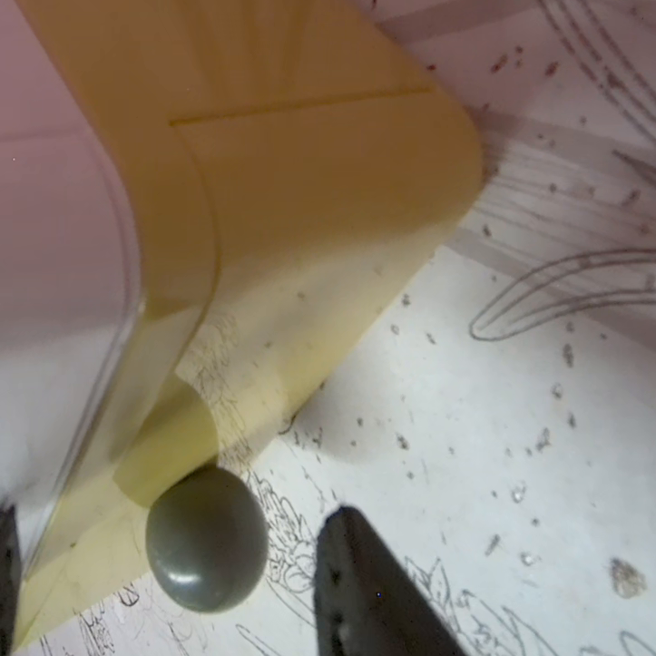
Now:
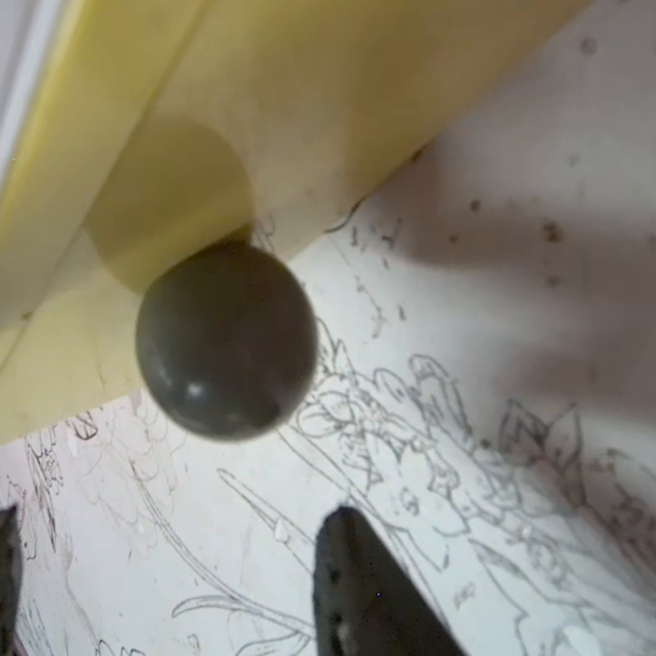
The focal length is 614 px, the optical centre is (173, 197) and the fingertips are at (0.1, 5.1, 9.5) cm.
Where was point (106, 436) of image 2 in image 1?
[147, 602]
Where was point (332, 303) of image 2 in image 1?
[291, 487]
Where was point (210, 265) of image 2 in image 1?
[187, 490]
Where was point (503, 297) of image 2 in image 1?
[387, 484]
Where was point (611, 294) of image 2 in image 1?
[441, 485]
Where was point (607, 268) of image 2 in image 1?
[434, 468]
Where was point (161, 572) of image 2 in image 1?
out of view
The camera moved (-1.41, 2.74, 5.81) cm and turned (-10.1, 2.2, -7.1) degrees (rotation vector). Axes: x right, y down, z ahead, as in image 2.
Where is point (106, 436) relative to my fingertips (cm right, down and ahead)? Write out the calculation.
Same point in image 1: (147, 602)
Lens distortion: small, but non-square pixels can throw off triangulation
Estimated depth ≈ 23.1 cm
Right of the camera ≈ -2.5 cm
Down from the camera ≈ 8.4 cm
From the fingertips = (right, down, depth) - fingertips = (-2.5, 8.4, 23.1) - (0.1, 5.1, 9.5) = (-2.6, 3.3, 13.6) cm
If I closed now, would that point be between the fingertips? no
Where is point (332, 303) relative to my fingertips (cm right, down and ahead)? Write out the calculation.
Same point in image 1: (291, 487)
Lens distortion: small
Corrected for the turn = (291, 487) rotated by (10.1, -2.2, 7.1) degrees = (232, 372)
Shift in x = 232 - 332 = -100 px
Pixels from centre = 232 - 173 = 59 px
Depth = (focal length · move right - pixels from centre · move ahead) / shift = (614 · (-1.41) - 59 · 5.81) / (-100) = (-865.74 - 342.79) / (-100) = -1208.53 / (-100) = 12.1 cm
Right of the camera ≈ 3.1 cm
Down from the camera ≈ 1.9 cm
From the fingertips = (right, down, depth) - fingertips = (3.1, 1.9, 12.1) - (0.1, 5.1, 9.5) = (3.0, -3.2, 2.6) cm
If I closed now, would that point be between the fingertips? no
